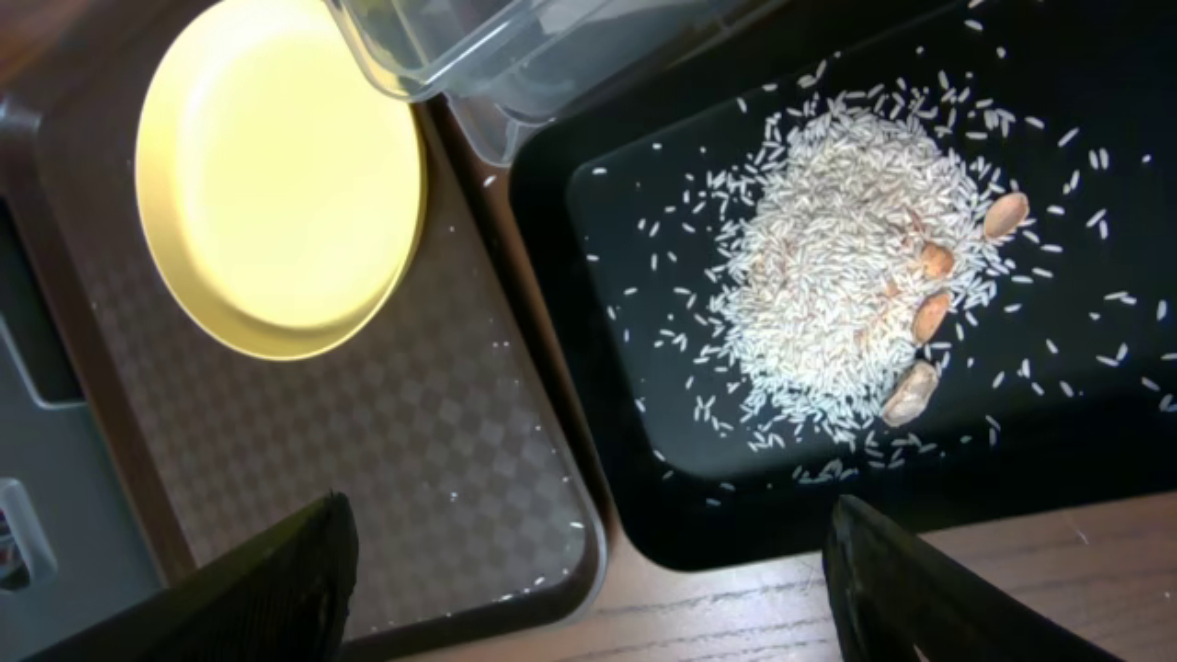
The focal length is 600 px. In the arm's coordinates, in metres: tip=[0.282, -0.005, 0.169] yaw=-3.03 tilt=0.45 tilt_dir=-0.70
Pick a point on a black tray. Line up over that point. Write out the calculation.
Black tray: pixel (1085, 451)
Where the gripper would land: (711, 368)
Gap right in the image ≈ 0.136 m
Gap up in the image ≈ -0.021 m
Image right, in the arm's axes = (cos(yaw), sin(yaw)) = (cos(-3.03), sin(-3.03)) = (-0.994, -0.111)
Image up, in the arm's axes = (-sin(yaw), cos(yaw)) = (0.111, -0.994)
Move = gap right × image right + gap up × image up = 0.136 × (-0.994, -0.111) + (-0.021) × (0.111, -0.994) = (-0.138, 0.006) m
New position = tip + move = (0.282, -0.005) + (-0.138, 0.006) = (0.144, 0.001) m
Distance to move = √((-0.138)² + 0.006²) = 0.138 m
Lined up already (within 0.02 m)? 0.138 ≥ 0.02, so no
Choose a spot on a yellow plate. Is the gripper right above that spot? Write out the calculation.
Yellow plate: pixel (280, 157)
Where the gripper would land: (711, 368)
Gap right in the image ≈ -0.230 m
Gap up in the image ≈ 0.101 m
Image right, in the arm's axes = (cos(yaw), sin(yaw)) = (cos(-3.03), sin(-3.03)) = (-0.994, -0.111)
Image up, in the arm's axes = (-sin(yaw), cos(yaw)) = (0.111, -0.994)
Move = gap right × image right + gap up × image up = -0.230 × (-0.994, -0.111) + 0.101 × (0.111, -0.994) = (0.240, -0.075) m
New position = tip + move = (0.282, -0.005) + (0.240, -0.075) = (0.522, -0.080) m
Distance to move = √(0.240² + (-0.075)²) = 0.251 m
Lined up (within 0.02 m)? 0.251 ≥ 0.02, so no
